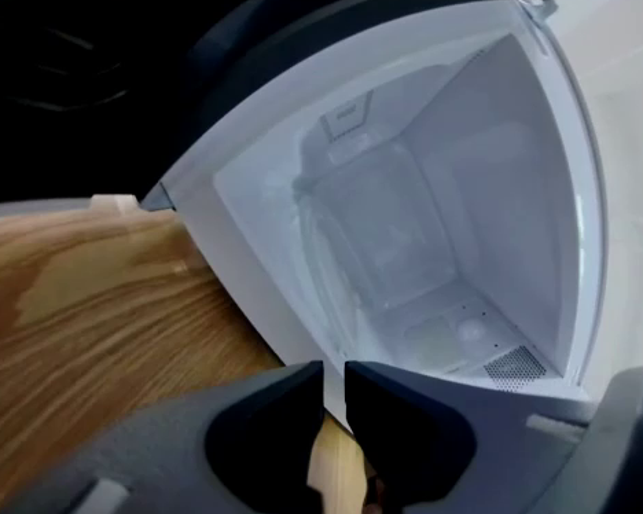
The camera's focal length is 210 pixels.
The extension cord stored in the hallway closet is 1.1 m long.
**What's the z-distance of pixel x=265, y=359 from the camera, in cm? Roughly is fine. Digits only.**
13

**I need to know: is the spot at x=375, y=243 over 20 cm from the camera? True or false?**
true

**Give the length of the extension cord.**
1.1 m

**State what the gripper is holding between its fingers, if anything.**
The gripper doesn't appear to be holding anything.

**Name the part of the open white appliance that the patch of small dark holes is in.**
Inside it, near the lower right corner

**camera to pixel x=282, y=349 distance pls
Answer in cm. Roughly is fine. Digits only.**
11

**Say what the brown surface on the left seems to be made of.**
It seems to be made of wood, or something with a wood-grain finish.

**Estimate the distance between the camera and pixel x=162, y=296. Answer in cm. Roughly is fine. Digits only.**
9

